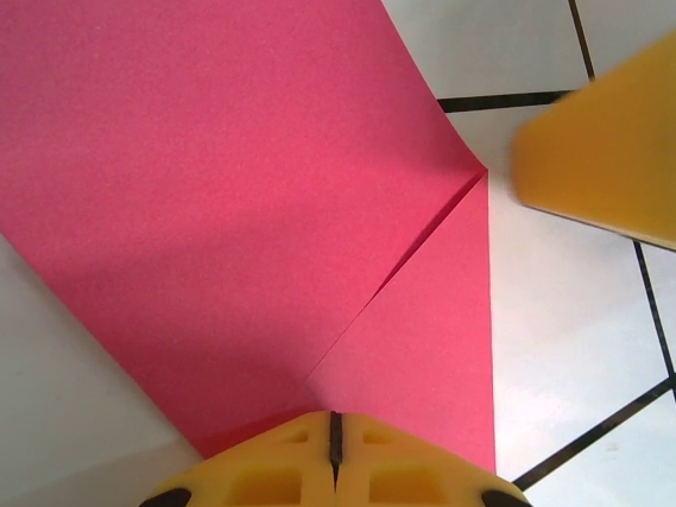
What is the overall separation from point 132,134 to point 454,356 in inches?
3.39

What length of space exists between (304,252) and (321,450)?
41 millimetres

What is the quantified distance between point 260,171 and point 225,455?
0.180ft

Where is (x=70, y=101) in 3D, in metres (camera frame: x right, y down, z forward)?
(-0.047, -0.027, 0.083)

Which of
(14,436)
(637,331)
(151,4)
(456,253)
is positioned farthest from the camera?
(637,331)

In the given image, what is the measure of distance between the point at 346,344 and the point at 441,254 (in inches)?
1.37

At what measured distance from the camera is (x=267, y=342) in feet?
0.30

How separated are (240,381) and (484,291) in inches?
2.65

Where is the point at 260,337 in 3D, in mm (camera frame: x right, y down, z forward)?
(-15, 17, 93)

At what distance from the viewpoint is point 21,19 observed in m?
0.08

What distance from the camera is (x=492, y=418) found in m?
0.12

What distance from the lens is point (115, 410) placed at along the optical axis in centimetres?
7.9

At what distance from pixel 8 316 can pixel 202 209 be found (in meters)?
0.04

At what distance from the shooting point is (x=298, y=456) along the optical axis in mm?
72

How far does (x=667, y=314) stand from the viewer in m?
0.16

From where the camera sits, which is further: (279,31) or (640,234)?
(279,31)

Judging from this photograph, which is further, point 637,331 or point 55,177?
point 637,331

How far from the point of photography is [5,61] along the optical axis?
0.08 meters

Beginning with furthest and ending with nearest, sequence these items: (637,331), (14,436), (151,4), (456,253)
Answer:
(637,331)
(456,253)
(151,4)
(14,436)

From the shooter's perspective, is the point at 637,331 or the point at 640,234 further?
the point at 637,331

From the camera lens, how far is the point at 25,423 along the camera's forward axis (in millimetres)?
72

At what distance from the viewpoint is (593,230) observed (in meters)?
0.15

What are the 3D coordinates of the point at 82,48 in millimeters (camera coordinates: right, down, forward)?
(-47, -37, 85)
